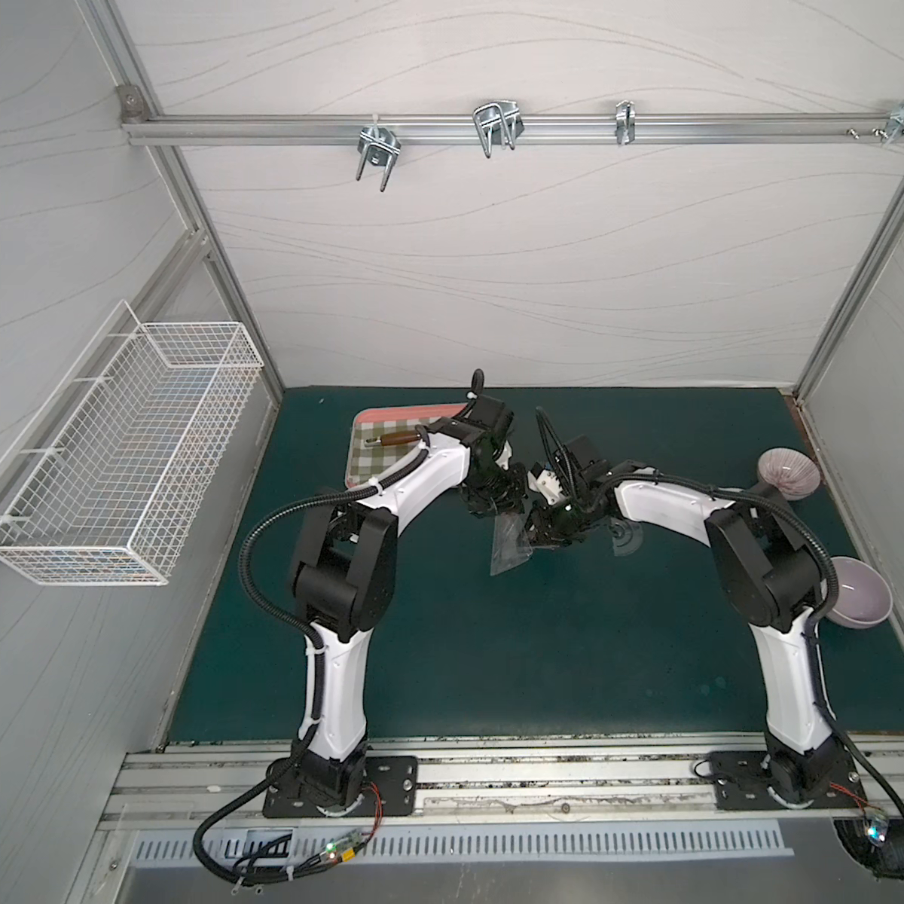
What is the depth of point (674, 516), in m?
0.657
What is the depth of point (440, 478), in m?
0.656
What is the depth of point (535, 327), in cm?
115.3
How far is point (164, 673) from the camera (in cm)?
84.3
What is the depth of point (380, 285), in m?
1.057
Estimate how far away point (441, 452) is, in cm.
67.1
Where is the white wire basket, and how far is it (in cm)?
(105, 479), 69.3 cm
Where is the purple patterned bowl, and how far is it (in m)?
(794, 475), 1.065 m
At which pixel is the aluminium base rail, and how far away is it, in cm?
(187, 787), 75.9 cm
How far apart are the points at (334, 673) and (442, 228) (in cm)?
73.5
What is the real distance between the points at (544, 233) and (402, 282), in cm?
28.7
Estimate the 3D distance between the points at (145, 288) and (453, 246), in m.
0.486
